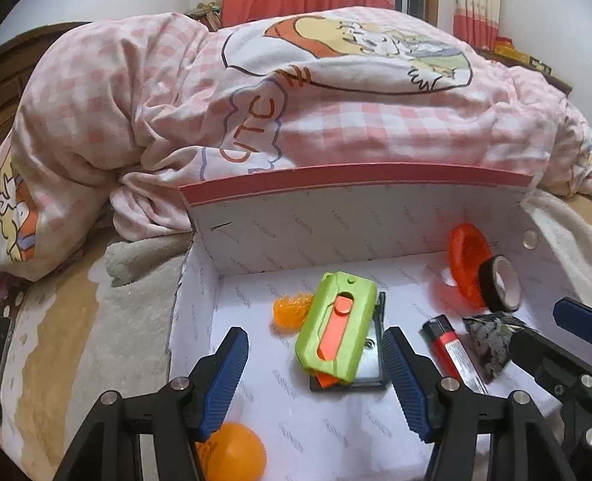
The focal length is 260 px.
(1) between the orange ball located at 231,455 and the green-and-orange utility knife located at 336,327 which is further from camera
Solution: The more distant is the green-and-orange utility knife.
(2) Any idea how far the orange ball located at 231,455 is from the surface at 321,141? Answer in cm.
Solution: The distance is about 22.7 cm.
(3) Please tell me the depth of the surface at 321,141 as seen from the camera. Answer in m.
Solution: Around 0.212 m.
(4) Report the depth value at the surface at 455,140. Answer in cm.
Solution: The camera is 18.7 cm from the surface at 455,140.
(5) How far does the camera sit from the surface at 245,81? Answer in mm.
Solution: Approximately 211 mm.
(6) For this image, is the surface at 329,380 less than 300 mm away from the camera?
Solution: Yep.
